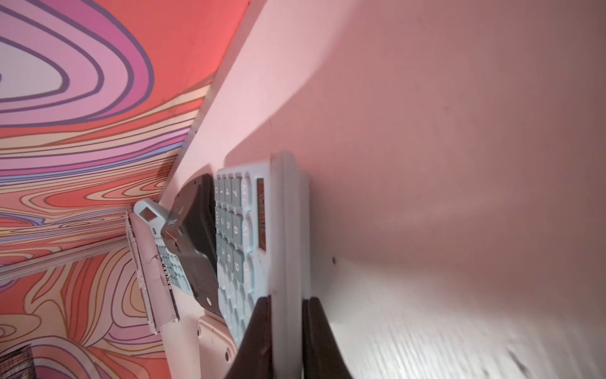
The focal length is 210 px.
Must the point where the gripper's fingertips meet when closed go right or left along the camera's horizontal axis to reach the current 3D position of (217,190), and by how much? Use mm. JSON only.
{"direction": "left", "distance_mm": 66}

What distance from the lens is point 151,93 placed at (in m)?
0.221

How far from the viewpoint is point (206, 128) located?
0.221 metres

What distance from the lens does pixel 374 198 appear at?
99 mm

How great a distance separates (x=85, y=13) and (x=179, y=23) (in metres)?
0.056

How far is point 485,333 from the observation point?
0.076 m

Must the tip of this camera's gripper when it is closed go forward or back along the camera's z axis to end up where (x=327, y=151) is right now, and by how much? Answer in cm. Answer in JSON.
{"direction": "forward", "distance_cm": 1.9}

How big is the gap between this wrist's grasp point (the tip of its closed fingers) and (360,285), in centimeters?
3.9

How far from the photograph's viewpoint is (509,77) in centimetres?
6.2

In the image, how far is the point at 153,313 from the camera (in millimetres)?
437

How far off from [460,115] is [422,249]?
49 mm

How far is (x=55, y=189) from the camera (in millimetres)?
327

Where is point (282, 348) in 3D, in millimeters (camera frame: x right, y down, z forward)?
(-3, 44, 63)

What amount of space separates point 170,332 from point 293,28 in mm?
714

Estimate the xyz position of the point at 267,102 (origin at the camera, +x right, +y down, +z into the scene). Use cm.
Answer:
(-1.8, -5.5, 14.5)

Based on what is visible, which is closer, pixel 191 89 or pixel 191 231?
pixel 191 231

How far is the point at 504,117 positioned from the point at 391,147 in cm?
3.4

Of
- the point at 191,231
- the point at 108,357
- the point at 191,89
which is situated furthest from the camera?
the point at 108,357

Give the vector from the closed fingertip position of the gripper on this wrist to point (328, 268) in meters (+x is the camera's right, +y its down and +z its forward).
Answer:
(0.021, -0.007, 0.031)

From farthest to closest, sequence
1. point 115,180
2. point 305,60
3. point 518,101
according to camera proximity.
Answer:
1. point 115,180
2. point 305,60
3. point 518,101

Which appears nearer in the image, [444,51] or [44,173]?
[444,51]

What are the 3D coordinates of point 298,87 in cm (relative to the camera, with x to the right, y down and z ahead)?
(0.3, -5.5, 12.2)

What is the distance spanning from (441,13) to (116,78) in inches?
9.62

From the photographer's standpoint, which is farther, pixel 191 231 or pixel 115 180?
pixel 115 180

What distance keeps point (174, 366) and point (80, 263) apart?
0.431 meters

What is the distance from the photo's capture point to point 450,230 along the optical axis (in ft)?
0.259

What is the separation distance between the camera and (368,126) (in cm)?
9.6
